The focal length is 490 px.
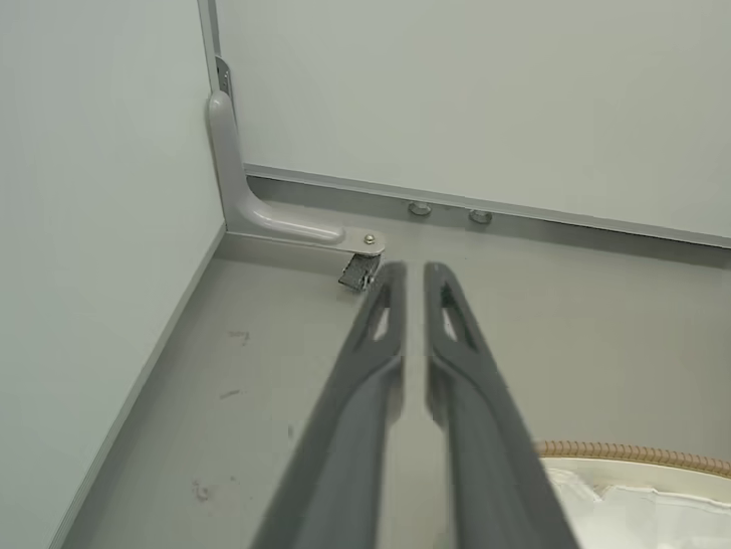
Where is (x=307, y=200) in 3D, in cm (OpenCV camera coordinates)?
(-9.4, -12.3, 80.9)

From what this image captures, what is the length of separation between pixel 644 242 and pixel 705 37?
1.232 ft

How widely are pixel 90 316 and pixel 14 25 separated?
20.4cm

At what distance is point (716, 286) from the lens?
2.448 ft

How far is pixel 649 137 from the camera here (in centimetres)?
61.2

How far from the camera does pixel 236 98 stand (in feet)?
2.13

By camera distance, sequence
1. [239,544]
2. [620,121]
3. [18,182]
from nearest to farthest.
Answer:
1. [18,182]
2. [239,544]
3. [620,121]

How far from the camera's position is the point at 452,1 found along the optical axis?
0.53m

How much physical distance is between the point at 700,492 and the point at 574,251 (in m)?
0.44

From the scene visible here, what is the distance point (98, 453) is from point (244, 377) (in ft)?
0.59

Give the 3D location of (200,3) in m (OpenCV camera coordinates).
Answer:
(-0.156, -0.256, 0.457)

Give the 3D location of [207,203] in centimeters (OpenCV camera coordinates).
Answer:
(-17.8, -8.1, 56.4)

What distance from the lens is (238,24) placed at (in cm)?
57.8

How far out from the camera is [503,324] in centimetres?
66.1

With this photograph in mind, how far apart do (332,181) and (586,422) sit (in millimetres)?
471

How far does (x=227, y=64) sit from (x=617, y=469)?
611 millimetres

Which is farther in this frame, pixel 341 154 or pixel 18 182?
pixel 341 154

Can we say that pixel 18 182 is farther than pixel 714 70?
No

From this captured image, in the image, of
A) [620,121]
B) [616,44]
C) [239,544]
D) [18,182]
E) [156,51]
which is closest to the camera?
[18,182]

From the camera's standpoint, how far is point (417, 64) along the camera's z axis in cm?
58.6

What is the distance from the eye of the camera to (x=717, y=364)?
2.086 feet

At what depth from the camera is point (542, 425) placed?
0.56 m

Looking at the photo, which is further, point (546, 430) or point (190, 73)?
point (546, 430)
